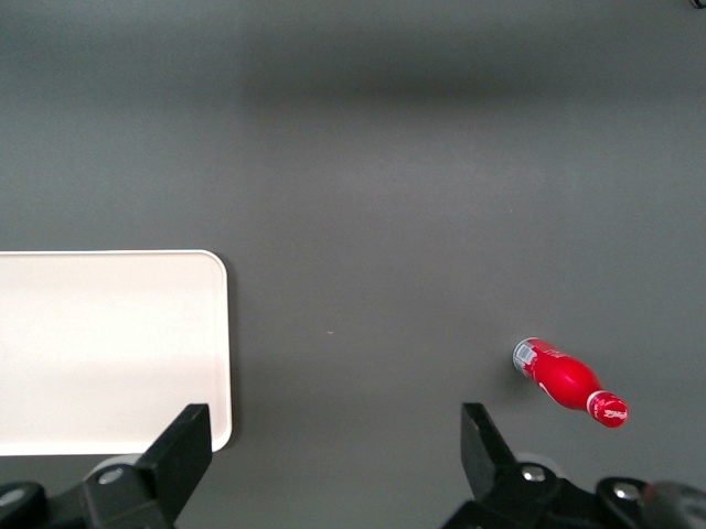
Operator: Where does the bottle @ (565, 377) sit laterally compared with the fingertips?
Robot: Right 22.3 cm.
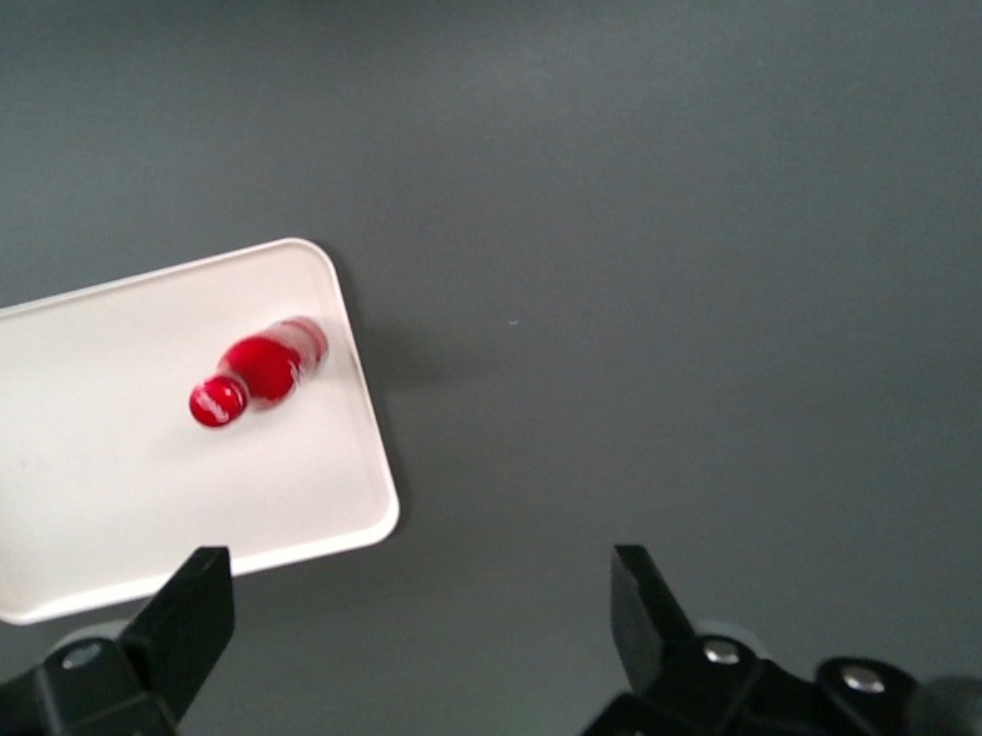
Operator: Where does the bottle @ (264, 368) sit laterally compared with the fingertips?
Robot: Left 11.2 cm.
